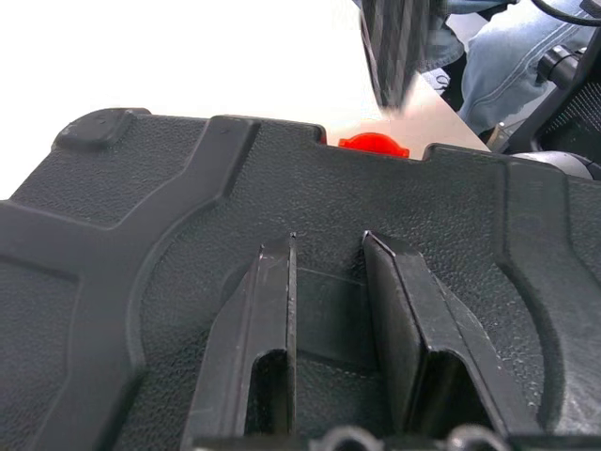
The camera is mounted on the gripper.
Q: Please give distance of the surface at (3, 287) from the surface at (274, 168). Use cm. Round it. Write numbers in words.
A: eight centimetres
Q: Can you see whether the surface at (274, 168) or the surface at (489, 394) is farther from the camera?
A: the surface at (274, 168)
Q: I'm trying to figure out if the surface at (429, 311) or the surface at (133, 158) is closer to the camera. Which?
A: the surface at (429, 311)
